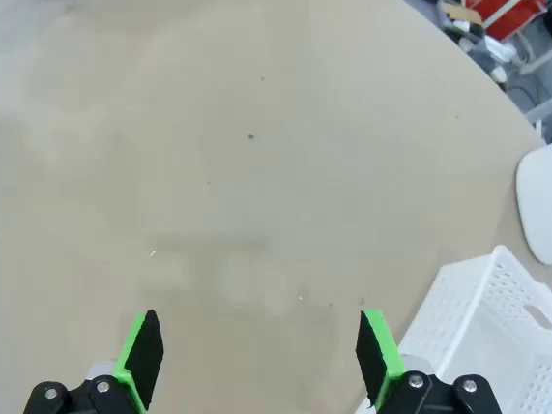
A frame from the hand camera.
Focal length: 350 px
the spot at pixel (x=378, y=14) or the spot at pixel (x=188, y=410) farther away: spot at pixel (x=378, y=14)
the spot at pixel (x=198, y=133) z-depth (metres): 0.256
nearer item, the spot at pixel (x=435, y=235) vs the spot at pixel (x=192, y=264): spot at pixel (x=192, y=264)
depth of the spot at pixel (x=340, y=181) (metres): 0.273
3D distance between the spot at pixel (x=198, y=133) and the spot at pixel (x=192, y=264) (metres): 0.097
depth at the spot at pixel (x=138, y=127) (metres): 0.248
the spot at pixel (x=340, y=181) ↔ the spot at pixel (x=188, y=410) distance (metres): 0.209
